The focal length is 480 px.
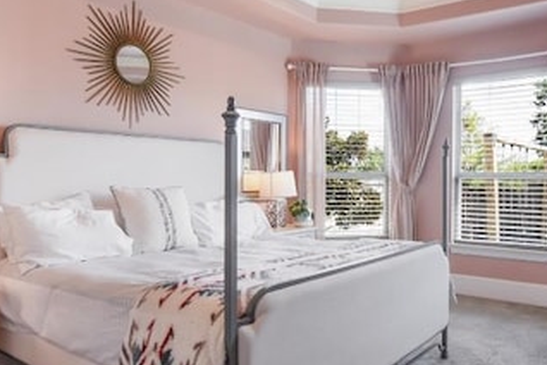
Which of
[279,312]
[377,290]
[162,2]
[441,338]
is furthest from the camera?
[162,2]

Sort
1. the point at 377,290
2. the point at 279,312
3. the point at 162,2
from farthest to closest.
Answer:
1. the point at 162,2
2. the point at 377,290
3. the point at 279,312

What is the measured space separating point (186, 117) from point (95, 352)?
2490 mm

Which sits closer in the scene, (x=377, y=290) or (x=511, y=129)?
(x=377, y=290)

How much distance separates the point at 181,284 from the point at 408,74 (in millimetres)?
4043

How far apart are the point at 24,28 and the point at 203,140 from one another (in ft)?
5.29

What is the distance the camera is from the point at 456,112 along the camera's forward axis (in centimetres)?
504

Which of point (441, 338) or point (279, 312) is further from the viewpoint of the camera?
point (441, 338)

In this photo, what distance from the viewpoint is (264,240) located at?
12.4 ft

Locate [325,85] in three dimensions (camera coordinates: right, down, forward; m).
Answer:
(0.61, -1.09, 5.30)

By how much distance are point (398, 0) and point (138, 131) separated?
2810mm

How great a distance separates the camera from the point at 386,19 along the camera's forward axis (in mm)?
4733

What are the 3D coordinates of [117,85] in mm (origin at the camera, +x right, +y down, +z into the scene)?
(-1182, -758, 3866)

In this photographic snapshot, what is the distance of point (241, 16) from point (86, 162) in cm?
202

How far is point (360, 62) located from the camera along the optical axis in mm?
5359

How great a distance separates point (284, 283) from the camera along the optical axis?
189cm

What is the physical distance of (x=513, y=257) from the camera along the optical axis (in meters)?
4.63

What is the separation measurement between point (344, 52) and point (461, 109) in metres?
1.45

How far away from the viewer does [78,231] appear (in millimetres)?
3028

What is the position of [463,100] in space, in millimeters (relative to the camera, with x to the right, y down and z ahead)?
(2101, -898, 5032)

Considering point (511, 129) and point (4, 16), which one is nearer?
point (4, 16)

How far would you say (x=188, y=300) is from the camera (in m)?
1.88

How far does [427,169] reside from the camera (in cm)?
519
